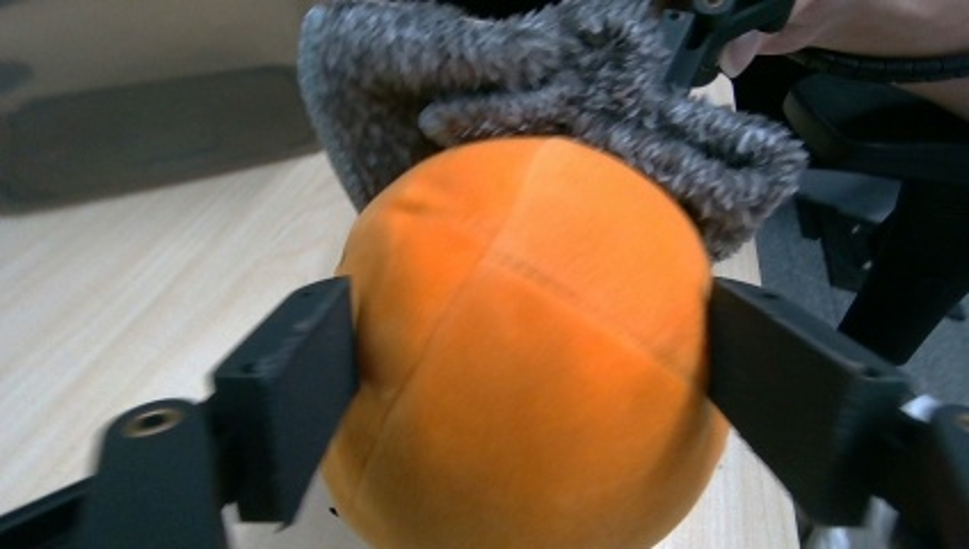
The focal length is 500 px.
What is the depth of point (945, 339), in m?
1.08
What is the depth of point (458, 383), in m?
0.08
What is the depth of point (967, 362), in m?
1.05
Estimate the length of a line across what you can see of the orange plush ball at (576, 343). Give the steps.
Actual size ≈ 6.5 cm
Edge pixels: (359, 343), (705, 343)
Apparent size = 705 - 359 = 346 px
